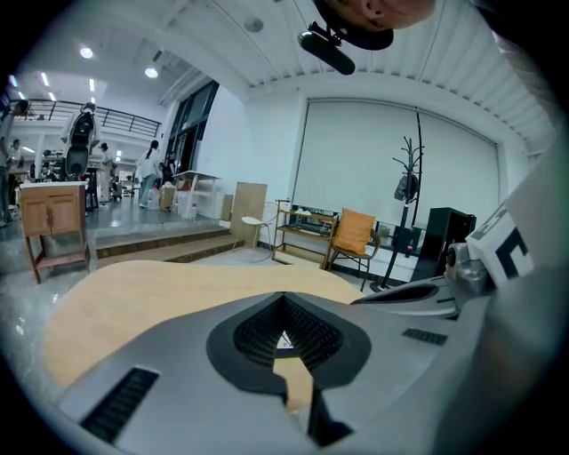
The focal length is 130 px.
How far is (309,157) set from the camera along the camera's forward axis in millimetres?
1921

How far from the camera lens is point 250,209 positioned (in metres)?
2.161

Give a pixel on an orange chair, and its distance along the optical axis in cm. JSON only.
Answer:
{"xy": [356, 234], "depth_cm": 140.2}

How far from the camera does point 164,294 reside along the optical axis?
0.942ft

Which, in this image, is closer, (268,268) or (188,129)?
(268,268)

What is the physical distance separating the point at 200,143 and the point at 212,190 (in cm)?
235.7

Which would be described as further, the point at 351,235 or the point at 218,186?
the point at 218,186

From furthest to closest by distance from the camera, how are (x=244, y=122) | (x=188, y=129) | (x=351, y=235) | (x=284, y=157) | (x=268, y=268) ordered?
(x=188, y=129) > (x=244, y=122) > (x=284, y=157) > (x=351, y=235) > (x=268, y=268)

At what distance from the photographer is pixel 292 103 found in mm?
1720

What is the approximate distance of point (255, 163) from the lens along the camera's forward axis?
2083mm

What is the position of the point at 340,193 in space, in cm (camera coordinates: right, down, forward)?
(79.7, -47.6, 179.2)

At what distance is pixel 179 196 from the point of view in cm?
215.2

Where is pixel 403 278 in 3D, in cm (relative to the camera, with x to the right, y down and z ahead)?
(157.7, 68.4, 137.0)

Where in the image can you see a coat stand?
[410, 192]

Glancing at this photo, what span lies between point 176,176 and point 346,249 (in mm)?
3104

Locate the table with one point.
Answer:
(133, 292)

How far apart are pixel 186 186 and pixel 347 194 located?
3.093m

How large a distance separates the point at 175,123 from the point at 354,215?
725.5 centimetres

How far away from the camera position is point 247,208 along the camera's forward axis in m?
2.179

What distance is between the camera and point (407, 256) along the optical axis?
55.61 inches
